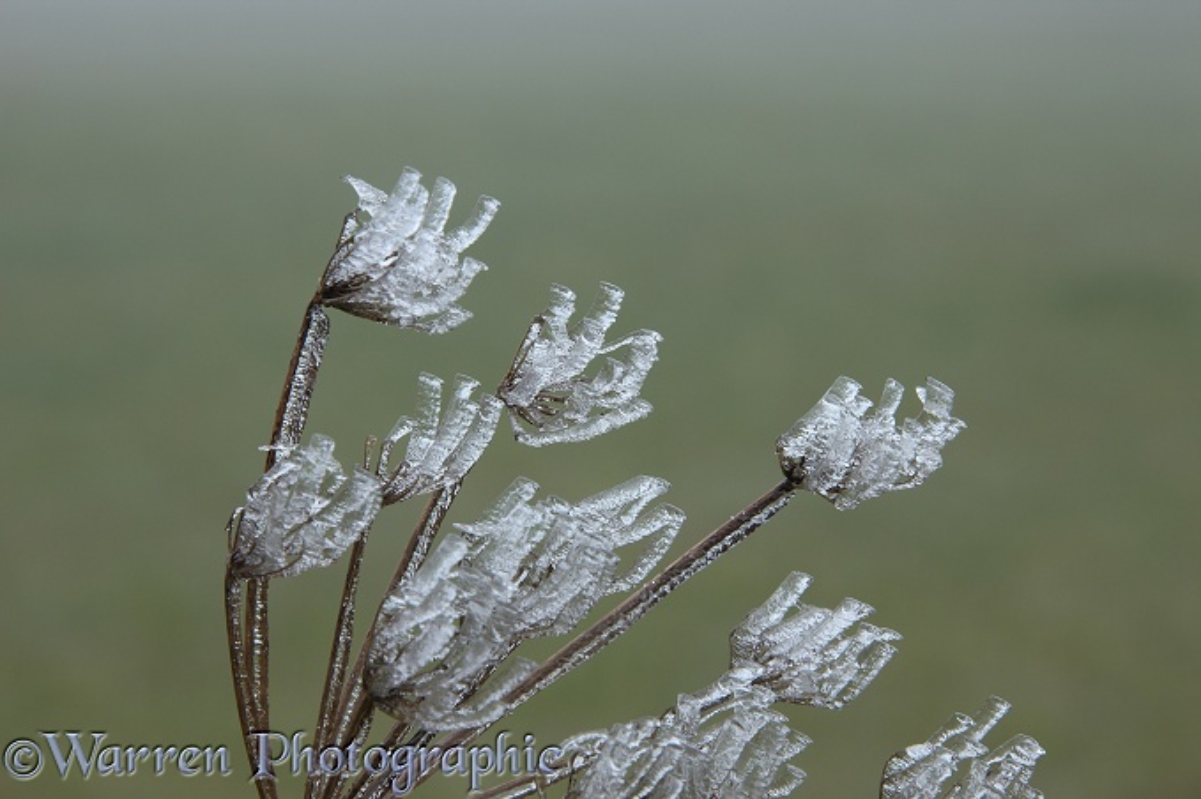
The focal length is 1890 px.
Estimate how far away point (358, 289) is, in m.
0.152
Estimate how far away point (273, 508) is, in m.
0.144
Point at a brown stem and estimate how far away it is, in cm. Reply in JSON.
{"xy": [257, 587], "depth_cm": 15.1}
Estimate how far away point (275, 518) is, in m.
0.144
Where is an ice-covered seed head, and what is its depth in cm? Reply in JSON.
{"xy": [867, 442], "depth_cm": 15.9}
